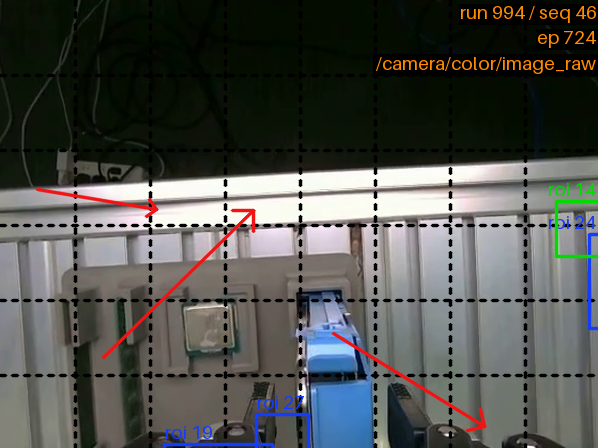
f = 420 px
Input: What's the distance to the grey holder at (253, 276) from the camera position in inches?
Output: 11.5
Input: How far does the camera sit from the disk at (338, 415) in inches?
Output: 5.5
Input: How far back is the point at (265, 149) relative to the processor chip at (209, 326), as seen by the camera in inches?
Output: 33.5
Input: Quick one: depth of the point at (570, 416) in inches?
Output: 11.6
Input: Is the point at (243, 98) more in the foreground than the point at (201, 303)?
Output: no
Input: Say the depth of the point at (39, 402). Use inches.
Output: 12.0
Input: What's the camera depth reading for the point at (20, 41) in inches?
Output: 46.1
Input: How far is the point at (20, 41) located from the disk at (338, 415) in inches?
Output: 55.5
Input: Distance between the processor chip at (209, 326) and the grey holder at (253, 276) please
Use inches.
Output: 1.7
